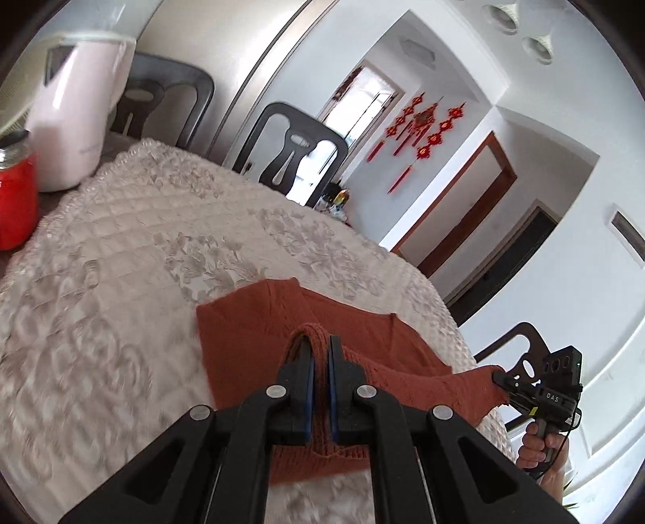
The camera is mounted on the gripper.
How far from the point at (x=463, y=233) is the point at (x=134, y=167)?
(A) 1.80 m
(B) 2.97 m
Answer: (B)
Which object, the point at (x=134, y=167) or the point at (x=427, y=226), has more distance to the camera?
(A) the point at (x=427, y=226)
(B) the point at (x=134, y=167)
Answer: (A)
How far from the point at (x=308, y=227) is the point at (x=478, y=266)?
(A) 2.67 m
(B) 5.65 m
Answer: (A)
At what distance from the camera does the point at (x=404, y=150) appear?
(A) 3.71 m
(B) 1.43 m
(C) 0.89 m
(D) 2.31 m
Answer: (D)
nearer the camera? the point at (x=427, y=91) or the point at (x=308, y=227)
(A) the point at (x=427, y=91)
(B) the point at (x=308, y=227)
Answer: (B)
